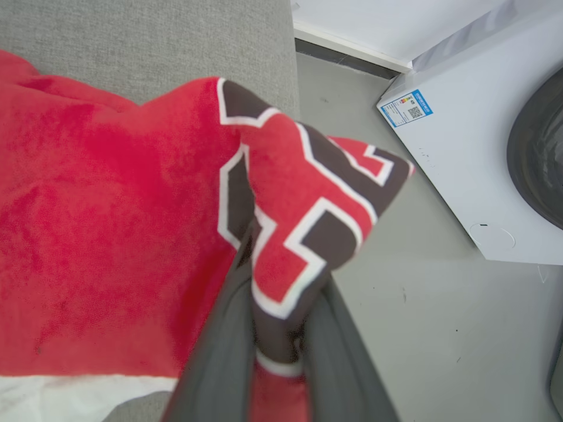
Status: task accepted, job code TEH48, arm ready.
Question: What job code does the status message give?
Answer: The job code is TEH48.

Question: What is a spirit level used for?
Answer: A spirit level is used to check whether a surface is perfectly horizontal or vertical.

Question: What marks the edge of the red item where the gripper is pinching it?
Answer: dark angular shapes outlined in white

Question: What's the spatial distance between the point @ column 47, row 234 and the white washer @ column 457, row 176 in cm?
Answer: 85.4 cm

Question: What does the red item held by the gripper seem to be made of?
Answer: It seems to be made of a soft, plush fabric.

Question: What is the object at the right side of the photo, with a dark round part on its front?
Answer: It looks like a white front-loading washing machine.

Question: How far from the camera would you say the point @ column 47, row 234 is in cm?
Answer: 11.4 cm

